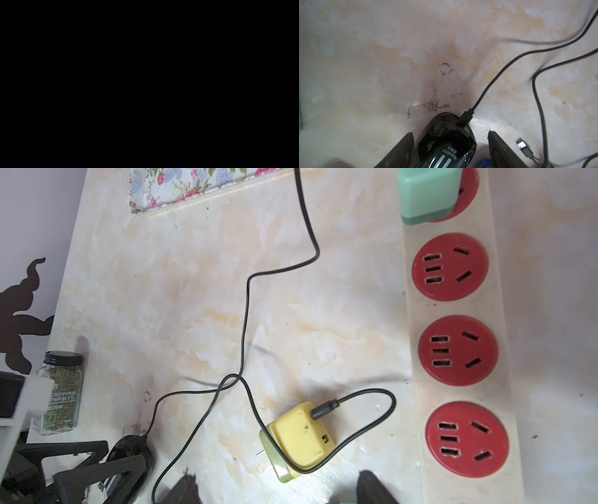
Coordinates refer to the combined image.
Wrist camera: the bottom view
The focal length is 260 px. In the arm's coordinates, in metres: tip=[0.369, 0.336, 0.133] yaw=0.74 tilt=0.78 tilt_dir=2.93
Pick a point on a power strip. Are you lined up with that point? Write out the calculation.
Power strip: at (497, 309)
Spot straight below the gripper: (351, 438)
Gap right in the picture ≈ 0.084 m
Gap up in the picture ≈ 0.072 m
Picture right, in the arm's axes = (cos(yaw), sin(yaw)) = (cos(0.74), sin(0.74)) = (0.738, 0.674)
Picture up, in the arm's axes = (-sin(yaw), cos(yaw)) = (-0.674, 0.738)
Move = gap right × picture right + gap up × picture up = 0.084 × (0.738, 0.674) + 0.072 × (-0.674, 0.738) = (0.013, 0.110) m
New position = tip + move = (0.369, 0.336) + (0.013, 0.110) = (0.382, 0.446) m
Length of the move = √(0.013² + 0.110²) = 0.111 m
Lined up (within 0.02 m)? 0.111 ≥ 0.02, so no
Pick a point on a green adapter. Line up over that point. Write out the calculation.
Green adapter: at (427, 174)
Spot straight below the gripper: (351, 438)
Gap right in the picture ≈ 0.054 m
Gap up in the picture ≈ 0.120 m
Picture right, in the arm's axes = (cos(yaw), sin(yaw)) = (cos(0.74), sin(0.74)) = (0.738, 0.674)
Picture up, in the arm's axes = (-sin(yaw), cos(yaw)) = (-0.674, 0.738)
Move = gap right × picture right + gap up × picture up = 0.054 × (0.738, 0.674) + 0.120 × (-0.674, 0.738) = (-0.041, 0.125) m
New position = tip + move = (0.369, 0.336) + (-0.041, 0.125) = (0.328, 0.461) m
Length of the move = √((-0.041)² + 0.125²) = 0.132 m
Lined up before the move (within 0.02 m)? 0.132 ≥ 0.02, so no
